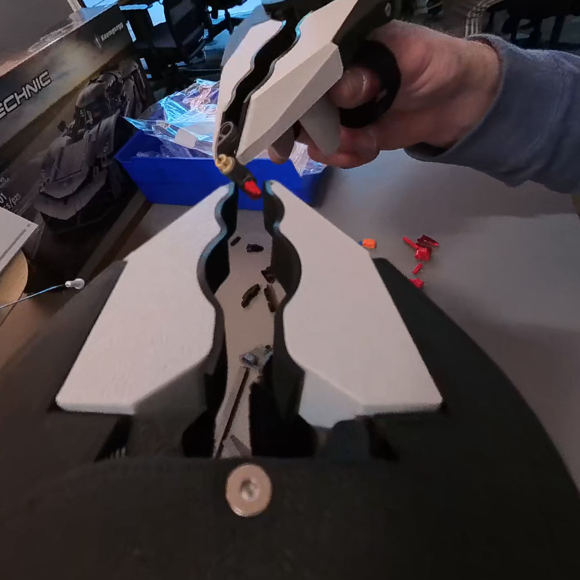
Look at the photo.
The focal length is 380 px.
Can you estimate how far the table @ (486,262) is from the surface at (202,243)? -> ~42.3cm.
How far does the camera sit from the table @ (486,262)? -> ~44.7cm.
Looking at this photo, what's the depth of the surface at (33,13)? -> ~58.9cm.
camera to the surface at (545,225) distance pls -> ~46.5cm.
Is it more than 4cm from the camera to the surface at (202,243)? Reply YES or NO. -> YES.
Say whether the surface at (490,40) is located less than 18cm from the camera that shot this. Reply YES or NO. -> NO.
